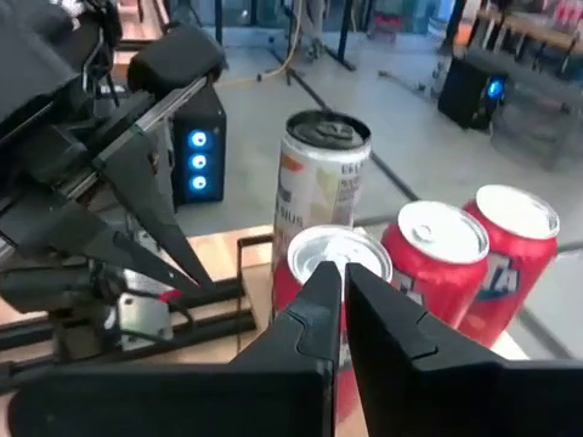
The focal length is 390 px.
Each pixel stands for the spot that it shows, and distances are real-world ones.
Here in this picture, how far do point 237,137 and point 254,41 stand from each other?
2.022m

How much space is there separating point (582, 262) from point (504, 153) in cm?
113.1

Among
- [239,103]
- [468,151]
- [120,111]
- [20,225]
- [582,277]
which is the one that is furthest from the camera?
[239,103]

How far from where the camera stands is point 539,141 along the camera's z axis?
288.7 cm

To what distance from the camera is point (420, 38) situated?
4833 millimetres

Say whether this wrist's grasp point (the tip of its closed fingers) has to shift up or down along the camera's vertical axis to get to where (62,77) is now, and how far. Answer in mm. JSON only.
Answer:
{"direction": "up", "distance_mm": 64}

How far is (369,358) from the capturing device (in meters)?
0.079

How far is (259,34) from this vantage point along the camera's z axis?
4.120 m

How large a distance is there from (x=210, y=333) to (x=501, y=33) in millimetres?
3623

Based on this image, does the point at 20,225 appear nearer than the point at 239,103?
Yes

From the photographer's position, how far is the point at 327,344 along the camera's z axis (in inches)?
2.50

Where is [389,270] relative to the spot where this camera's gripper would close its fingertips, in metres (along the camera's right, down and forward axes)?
(0.033, 0.009, 0.090)

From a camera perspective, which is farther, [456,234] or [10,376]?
[10,376]

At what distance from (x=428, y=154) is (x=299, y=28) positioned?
1938mm

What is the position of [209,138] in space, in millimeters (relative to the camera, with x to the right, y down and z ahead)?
(-359, -353, 1767)

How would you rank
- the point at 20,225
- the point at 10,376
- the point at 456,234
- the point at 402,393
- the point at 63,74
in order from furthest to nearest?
1. the point at 10,376
2. the point at 456,234
3. the point at 20,225
4. the point at 63,74
5. the point at 402,393

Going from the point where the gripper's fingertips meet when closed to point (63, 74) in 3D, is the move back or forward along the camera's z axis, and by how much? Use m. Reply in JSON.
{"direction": "forward", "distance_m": 0.026}

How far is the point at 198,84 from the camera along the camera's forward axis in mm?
208

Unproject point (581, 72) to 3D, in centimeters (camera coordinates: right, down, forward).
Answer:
(204.1, -103.1, 263.7)

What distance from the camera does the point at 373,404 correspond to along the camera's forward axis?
7.7 cm

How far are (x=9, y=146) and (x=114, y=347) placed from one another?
31.9 cm

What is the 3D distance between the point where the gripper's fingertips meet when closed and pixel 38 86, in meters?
0.117

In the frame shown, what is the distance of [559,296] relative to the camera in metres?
1.692

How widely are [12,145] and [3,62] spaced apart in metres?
0.044

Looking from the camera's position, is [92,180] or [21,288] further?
[21,288]

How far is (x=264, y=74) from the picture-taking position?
3578 millimetres

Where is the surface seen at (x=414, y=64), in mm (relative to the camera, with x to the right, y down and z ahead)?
(1337, -1662, 4176)
